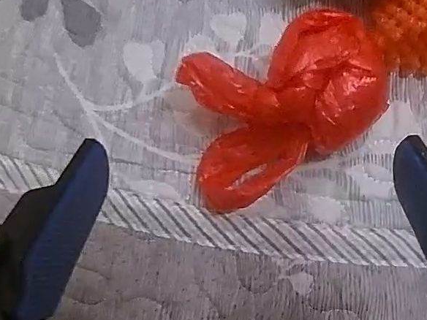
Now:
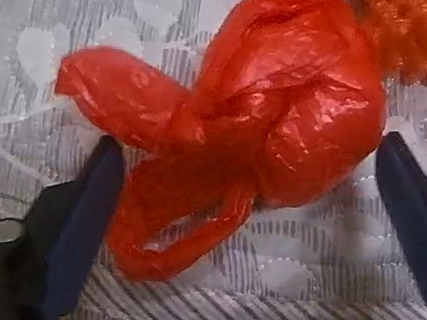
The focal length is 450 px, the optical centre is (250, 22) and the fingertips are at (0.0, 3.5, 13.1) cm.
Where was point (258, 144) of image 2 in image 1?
[310, 106]
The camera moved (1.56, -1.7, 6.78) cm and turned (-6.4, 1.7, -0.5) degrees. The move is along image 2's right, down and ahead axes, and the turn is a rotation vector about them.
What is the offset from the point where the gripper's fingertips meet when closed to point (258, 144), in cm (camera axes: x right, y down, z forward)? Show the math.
Match in image 1: (310, 106)
Lens distortion: small
Without the rotation = (310, 106) rotated by (6.4, -1.7, 0.5) degrees = (295, 55)
Parallax in y = 55 − 144 = -89 px
Pixels from centre = 55 − 22 = 33 px
Depth = (focal length × move down − pixels from centre × move ahead) ÷ parallax = (450 × (-1.7) − 33 × 6.78) ÷ (-89) = (-765 − 223.74) ÷ (-89) = -988.74 ÷ (-89) = 11.1 cm
Right of the camera = (x − centre x) × depth ÷ focal length = (258 − 250) × 11.1 ÷ 450 = 0.2 cm
Down from the camera = (y − centre y) × depth ÷ focal length = (144 − 22) × 11.1 ÷ 450 = 3.0 cm
From the fingertips = (right, down, depth) − fingertips = (0.2, 3.0, 11.1) − (0.0, 3.5, 13.1) = (0.2, -0.5, -2.0) cm
Would closing now pinch that exact spot? yes
